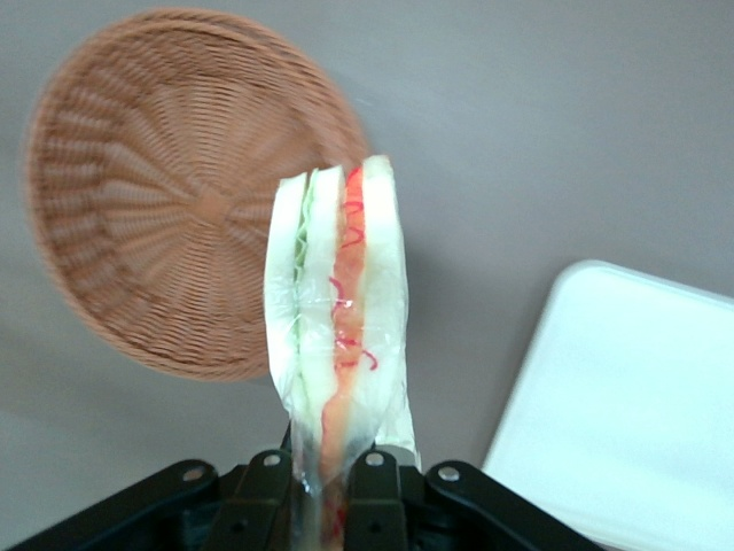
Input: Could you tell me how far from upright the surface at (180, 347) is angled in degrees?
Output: Around 33 degrees.
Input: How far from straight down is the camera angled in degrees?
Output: Around 13 degrees.
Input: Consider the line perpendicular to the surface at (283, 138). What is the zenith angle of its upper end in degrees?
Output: Around 2 degrees.
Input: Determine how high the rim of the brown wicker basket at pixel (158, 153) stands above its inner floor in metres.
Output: Around 0.048 meters.
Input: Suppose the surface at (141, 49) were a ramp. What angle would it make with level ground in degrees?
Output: Around 57 degrees.
